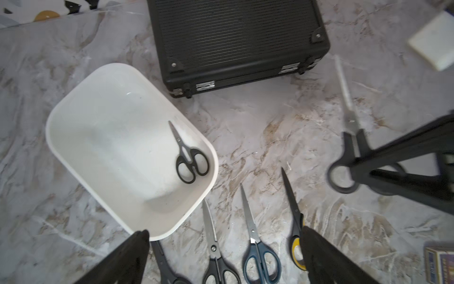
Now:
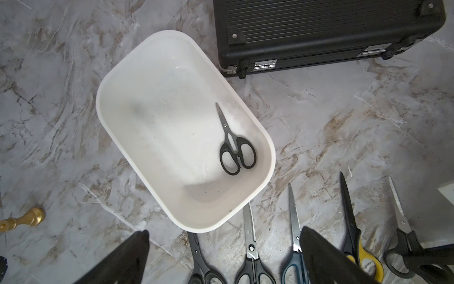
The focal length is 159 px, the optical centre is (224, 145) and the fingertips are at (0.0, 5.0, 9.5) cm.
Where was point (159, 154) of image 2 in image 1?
[118, 174]
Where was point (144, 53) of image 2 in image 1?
[93, 84]
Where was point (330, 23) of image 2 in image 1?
[249, 51]
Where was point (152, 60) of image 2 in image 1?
[103, 89]
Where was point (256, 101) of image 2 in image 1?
[204, 116]
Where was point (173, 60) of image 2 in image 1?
[122, 88]
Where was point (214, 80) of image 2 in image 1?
[163, 102]
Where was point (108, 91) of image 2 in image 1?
[58, 121]
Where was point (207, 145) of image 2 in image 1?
[164, 159]
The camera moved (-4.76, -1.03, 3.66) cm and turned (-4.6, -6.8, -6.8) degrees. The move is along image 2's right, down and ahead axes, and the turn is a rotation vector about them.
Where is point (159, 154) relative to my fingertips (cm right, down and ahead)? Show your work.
Same point in image 1: (118, 174)
Lens distortion: small
With the camera's turn undone = (118, 174) rotated by (4.6, 6.8, 6.8) degrees = (142, 149)
Parallax in x = 142 - 159 = -17 px
Pixels from centre = 142 - 224 = -82 px
Depth = (focal length * move right - pixels from centre * move ahead) / parallax = (159 * (-4.76) - (-82) * 3.66) / (-17) = (-756.84 - (-300.12)) / (-17) = -456.72 / (-17) = 26.9 cm
Right of the camera = (x - centre x) * depth / focal length = (159 - 224) * 26.9 / 159 = -11.0 cm
Down from the camera = (y - centre y) * depth / focal length = (154 - 145) * 26.9 / 159 = 1.5 cm
From the fingertips = (right, down, depth) - fingertips = (-11.0, 1.5, 26.9) - (0.0, 5.0, 9.5) = (-11.0, -3.5, 17.4) cm
Between the fingers? no
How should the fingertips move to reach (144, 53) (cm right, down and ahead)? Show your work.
Same point in image 1: (93, 84)
Lens distortion: small
With the camera's turn undone = (93, 84) rotated by (4.6, 6.8, 6.8) degrees = (126, 61)
Parallax in x = 126 - 144 = -18 px
Pixels from centre = 126 - 224 = -98 px
Depth = (focal length * move right - pixels from centre * move ahead) / parallax = (159 * (-4.76) - (-98) * 3.66) / (-18) = (-756.84 - (-358.68)) / (-18) = -398.16 / (-18) = 22.1 cm
Right of the camera ~ -11.2 cm
Down from the camera ~ -12.0 cm
From the fingertips = (right, down, depth) - fingertips = (-11.2, -12.0, 22.1) - (0.0, 5.0, 9.5) = (-11.2, -17.0, 12.6) cm
Between the fingers? no
